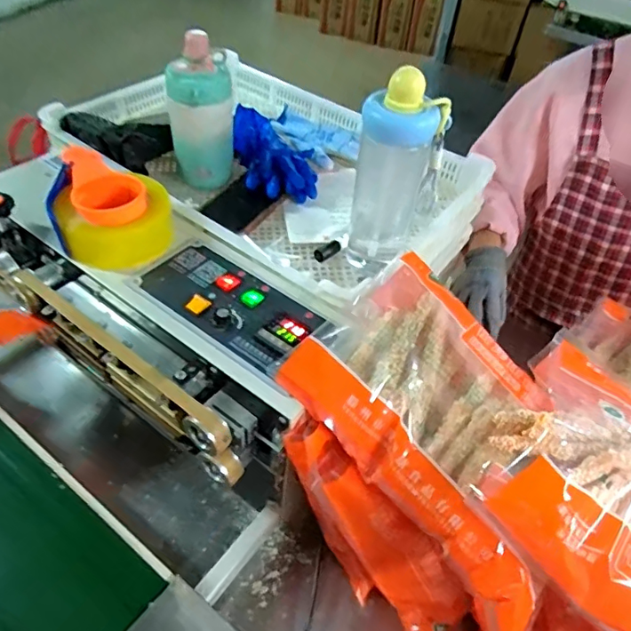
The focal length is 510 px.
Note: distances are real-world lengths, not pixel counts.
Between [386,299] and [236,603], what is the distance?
39.2 centimetres

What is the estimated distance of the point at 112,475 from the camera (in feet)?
2.226

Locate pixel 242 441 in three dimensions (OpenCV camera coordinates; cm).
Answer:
(-7.1, 12.3, 50.0)

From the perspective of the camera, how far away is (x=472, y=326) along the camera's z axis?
20.22 inches

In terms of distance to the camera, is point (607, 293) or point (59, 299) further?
point (607, 293)

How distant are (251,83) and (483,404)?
74.5 cm

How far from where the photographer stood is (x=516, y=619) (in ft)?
1.313

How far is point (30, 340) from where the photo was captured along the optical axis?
0.797 meters

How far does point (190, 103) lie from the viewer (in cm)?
64.0

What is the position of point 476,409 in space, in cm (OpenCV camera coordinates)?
(14.8, 8.6, 47.0)

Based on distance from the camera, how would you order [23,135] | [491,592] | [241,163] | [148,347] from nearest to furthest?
[491,592], [148,347], [241,163], [23,135]

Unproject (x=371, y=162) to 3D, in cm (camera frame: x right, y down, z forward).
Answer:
(6.2, -17.0, 56.7)

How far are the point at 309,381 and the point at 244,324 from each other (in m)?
0.097

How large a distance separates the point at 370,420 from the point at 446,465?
0.076 m

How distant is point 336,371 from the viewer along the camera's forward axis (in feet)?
1.596

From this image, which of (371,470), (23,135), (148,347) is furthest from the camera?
(23,135)

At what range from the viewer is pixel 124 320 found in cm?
57.7

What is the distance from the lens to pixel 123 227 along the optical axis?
22.93 inches

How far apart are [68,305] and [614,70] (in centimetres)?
82.2

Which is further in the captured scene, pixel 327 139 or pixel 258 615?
pixel 327 139

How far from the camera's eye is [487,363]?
19.45 inches

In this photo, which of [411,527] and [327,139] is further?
[327,139]

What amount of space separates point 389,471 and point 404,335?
13.2cm
